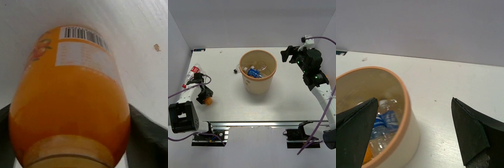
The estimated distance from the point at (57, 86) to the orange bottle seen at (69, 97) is 0.008 m.
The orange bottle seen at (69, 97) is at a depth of 0.093 m.
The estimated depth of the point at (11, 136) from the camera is 0.100 m.
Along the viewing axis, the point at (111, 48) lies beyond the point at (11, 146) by 0.049 m.
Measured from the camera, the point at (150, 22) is 0.155 m away.
